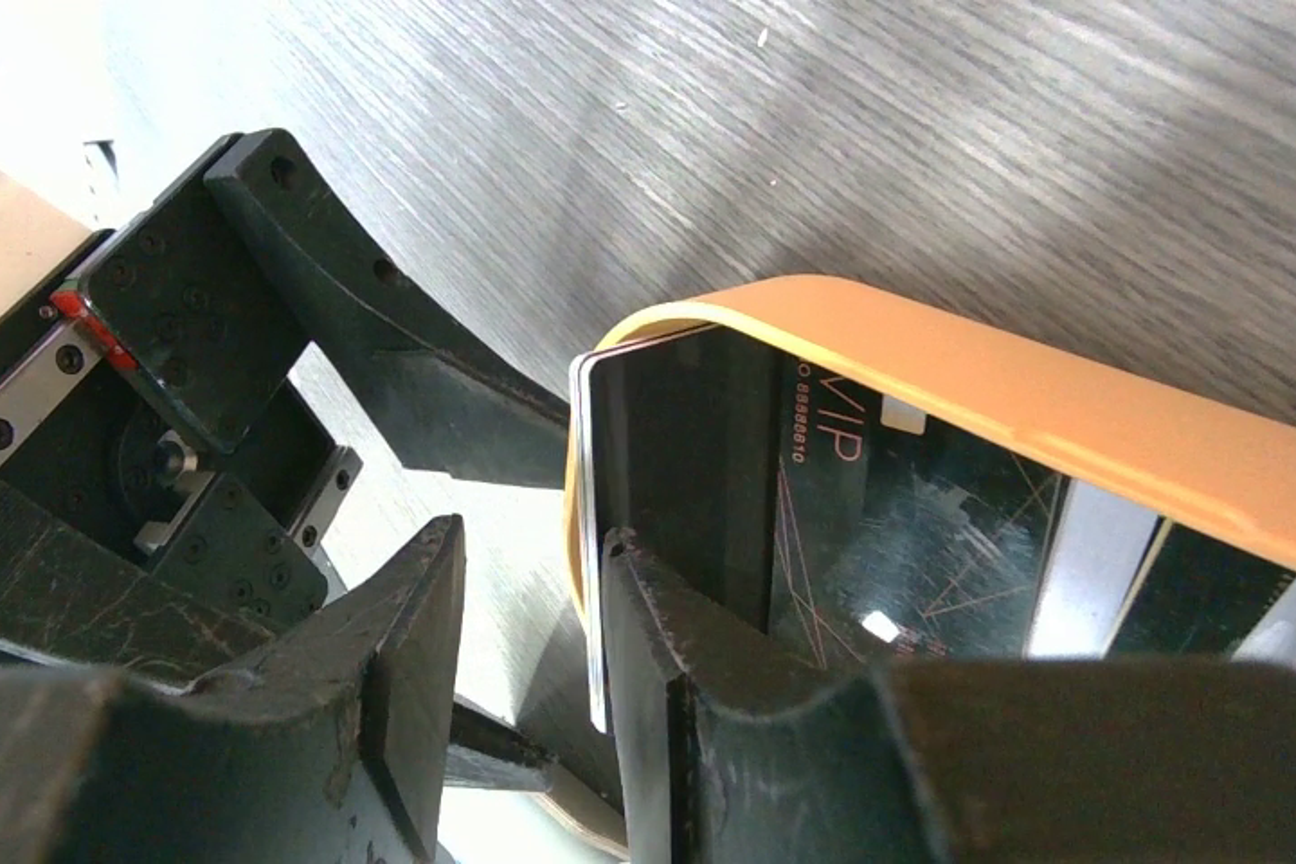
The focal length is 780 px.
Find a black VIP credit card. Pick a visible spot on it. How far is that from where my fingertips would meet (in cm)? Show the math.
Where the fingertips would meet: pixel (531, 536), depth: about 14.9 cm
Black VIP credit card: pixel (913, 517), depth: about 14.3 cm
Forward = object depth - fingertip depth = 14.3 - 14.9 = -0.6 cm
Right of the fingertips: about 7.0 cm
Down from the fingertips: about -0.4 cm
Distance = sqrt(forward^2 + right^2 + down^2) = sqrt((-0.6)^2 + 7.0^2 + (-0.4)^2) = 7.0 cm
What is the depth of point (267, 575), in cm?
18.9
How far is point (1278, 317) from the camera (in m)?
0.11
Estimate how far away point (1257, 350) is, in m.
0.11
